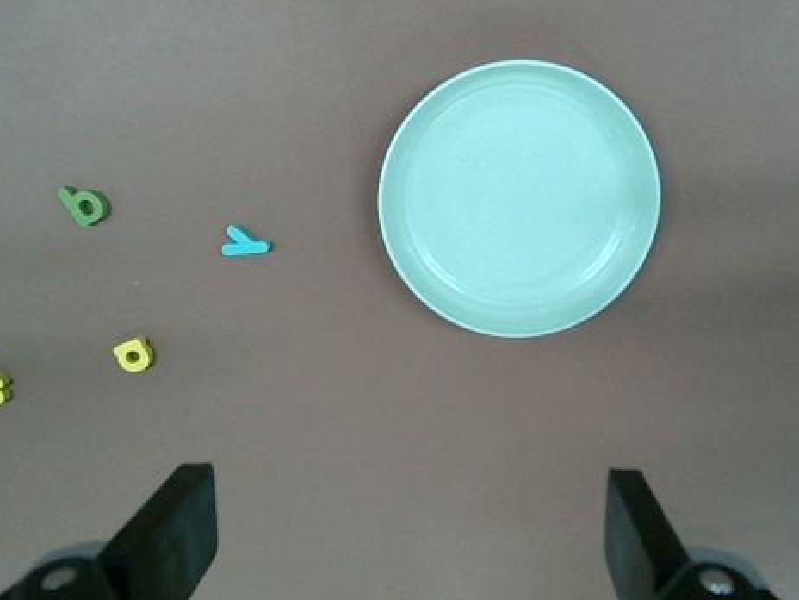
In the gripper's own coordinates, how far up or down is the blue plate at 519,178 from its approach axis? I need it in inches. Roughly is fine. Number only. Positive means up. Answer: 3
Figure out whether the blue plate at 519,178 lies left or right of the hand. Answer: right
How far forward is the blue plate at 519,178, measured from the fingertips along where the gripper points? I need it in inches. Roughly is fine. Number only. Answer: 13
